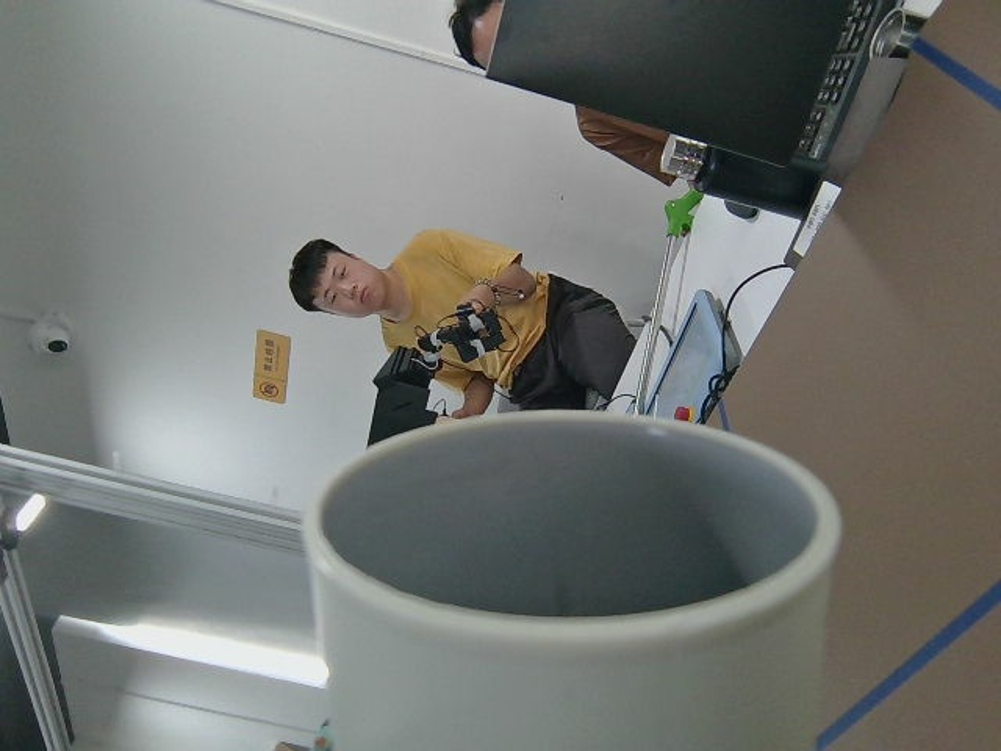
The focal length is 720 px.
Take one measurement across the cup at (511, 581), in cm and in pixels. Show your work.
Actual size ≈ 7.6 cm
Endpoints: (312, 581), (828, 581)
Size in pixels = 828 - 312 = 516 px
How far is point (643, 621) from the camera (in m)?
0.087
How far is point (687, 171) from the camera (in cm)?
84.8
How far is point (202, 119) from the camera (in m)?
2.688
